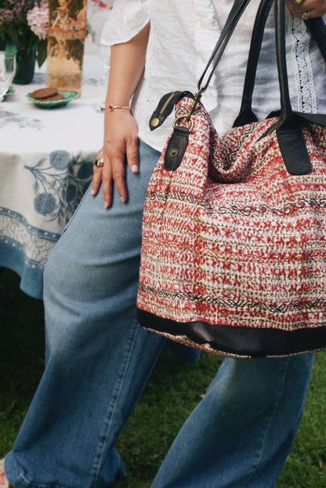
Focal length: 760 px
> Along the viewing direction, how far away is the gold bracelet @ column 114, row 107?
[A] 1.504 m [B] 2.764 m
A
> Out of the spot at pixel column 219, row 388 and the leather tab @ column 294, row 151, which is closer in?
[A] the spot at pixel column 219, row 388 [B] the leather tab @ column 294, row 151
B
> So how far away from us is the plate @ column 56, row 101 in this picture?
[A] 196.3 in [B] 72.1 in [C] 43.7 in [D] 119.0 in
B
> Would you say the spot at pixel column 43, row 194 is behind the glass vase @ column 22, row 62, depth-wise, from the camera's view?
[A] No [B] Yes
A
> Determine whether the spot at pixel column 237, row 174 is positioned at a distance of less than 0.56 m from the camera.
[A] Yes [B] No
B
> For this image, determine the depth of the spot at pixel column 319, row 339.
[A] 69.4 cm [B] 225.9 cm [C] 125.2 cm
C
